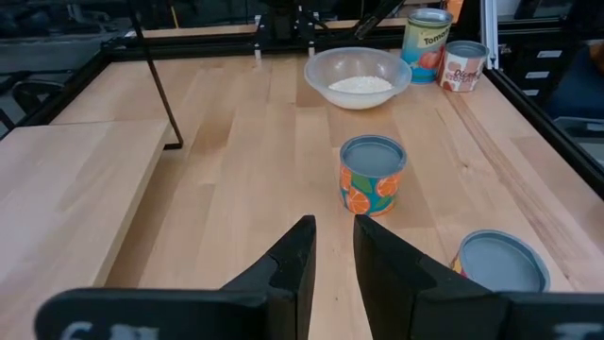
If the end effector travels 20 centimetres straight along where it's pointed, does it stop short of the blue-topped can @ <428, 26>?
yes

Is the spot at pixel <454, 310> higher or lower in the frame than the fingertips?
In the frame, the spot at pixel <454, 310> appears lower than the fingertips.

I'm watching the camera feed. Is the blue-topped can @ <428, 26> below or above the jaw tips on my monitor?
In the picture, the blue-topped can @ <428, 26> is above the jaw tips.

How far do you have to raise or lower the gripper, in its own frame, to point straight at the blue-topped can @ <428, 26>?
Move 106 millimetres up.

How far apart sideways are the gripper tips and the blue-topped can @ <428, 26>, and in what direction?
My estimate is 171 millimetres right.

